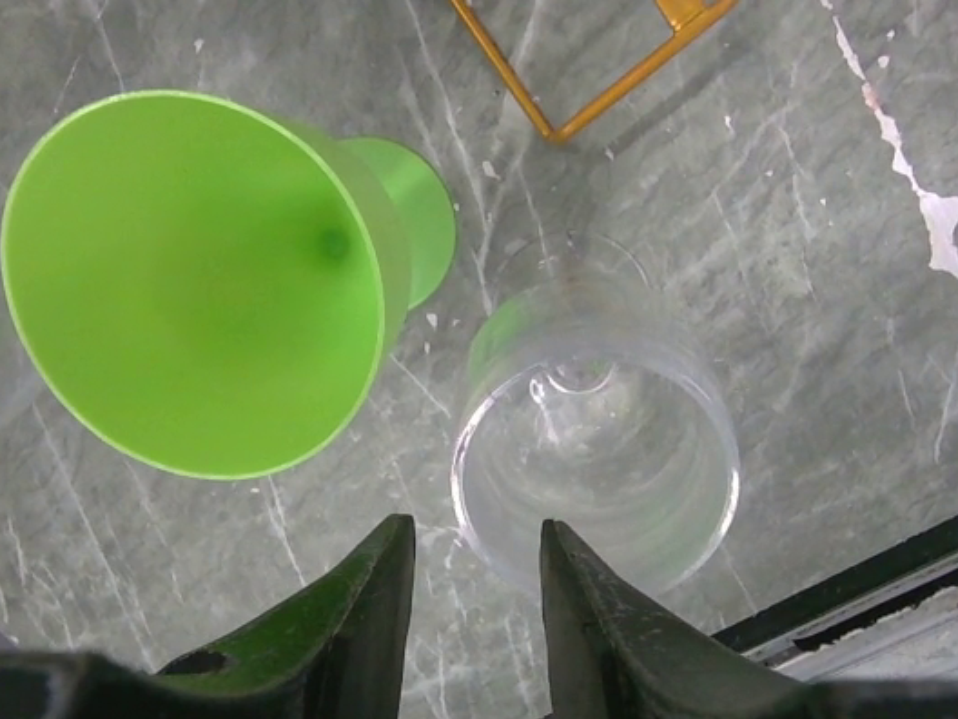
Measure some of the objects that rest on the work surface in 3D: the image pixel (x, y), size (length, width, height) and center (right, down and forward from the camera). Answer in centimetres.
1. green plastic cup: [213, 287], [8.2, 8.0, 16.5], [-5.3, -3.3, 23.3] cm

